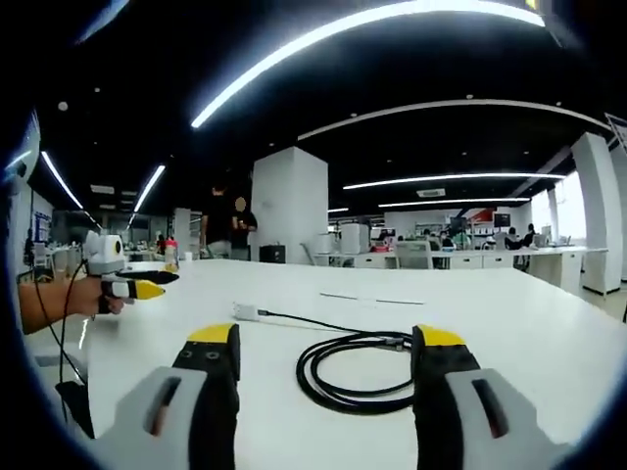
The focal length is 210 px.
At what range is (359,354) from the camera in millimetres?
238

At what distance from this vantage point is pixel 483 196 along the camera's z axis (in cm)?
455.8

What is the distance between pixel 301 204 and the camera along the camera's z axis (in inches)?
139.81

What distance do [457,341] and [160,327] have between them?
41.3 cm

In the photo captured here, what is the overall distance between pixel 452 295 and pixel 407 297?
13.2cm

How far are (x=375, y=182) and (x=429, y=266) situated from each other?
3.599m

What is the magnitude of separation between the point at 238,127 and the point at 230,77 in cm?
115.1

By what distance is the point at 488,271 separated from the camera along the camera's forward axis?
73.1 centimetres

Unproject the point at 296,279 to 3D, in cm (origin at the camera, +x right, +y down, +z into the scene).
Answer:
(-11.6, 16.9, 84.2)

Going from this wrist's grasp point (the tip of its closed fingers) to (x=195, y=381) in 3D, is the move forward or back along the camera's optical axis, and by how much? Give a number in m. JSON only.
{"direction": "back", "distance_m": 0.077}

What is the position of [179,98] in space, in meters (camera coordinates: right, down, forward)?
(-1.944, -1.890, 1.765)

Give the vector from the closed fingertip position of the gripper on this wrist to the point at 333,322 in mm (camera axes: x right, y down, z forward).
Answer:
(6, 102, 238)

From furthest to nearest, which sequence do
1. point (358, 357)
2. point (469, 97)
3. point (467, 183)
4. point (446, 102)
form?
1. point (467, 183)
2. point (446, 102)
3. point (469, 97)
4. point (358, 357)

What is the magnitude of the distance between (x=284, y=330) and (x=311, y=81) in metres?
2.669

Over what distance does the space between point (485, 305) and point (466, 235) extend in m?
5.830

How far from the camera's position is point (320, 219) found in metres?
3.994

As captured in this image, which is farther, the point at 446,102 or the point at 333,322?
the point at 446,102

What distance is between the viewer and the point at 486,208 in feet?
15.111

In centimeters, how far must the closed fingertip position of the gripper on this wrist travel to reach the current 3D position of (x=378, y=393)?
10.3

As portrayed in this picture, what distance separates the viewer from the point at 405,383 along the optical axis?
0.159m

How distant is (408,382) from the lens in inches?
6.30

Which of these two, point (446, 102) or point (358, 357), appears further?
point (446, 102)

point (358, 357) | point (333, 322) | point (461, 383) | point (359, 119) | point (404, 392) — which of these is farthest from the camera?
point (359, 119)

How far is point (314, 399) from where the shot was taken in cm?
15.1

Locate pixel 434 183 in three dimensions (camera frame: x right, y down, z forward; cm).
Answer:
(296.3, -149.3, 487.8)

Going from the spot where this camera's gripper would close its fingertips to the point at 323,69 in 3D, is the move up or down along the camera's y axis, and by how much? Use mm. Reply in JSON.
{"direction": "up", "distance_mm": 2009}
